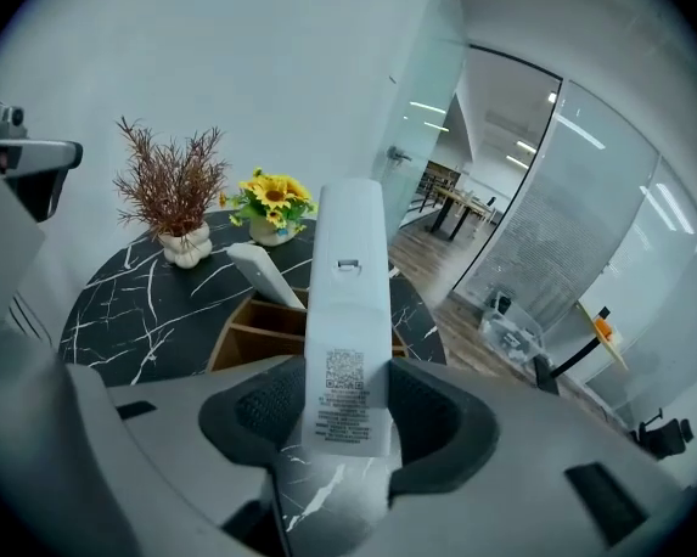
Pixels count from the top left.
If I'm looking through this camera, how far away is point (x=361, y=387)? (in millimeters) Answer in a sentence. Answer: Point (x=361, y=387) has a depth from the camera of 92 millimeters.
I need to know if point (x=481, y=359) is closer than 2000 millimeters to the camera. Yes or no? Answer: yes
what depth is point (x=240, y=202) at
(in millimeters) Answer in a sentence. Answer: Point (x=240, y=202) lies at roughly 392 millimeters from the camera.
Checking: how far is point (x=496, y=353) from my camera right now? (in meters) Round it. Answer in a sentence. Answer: The estimated depth of point (x=496, y=353) from the camera is 1.33 meters.
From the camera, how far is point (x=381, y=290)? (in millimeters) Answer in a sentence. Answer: In this image, the depth of point (x=381, y=290) is roughly 102 millimeters.
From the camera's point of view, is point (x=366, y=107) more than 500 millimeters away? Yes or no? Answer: yes
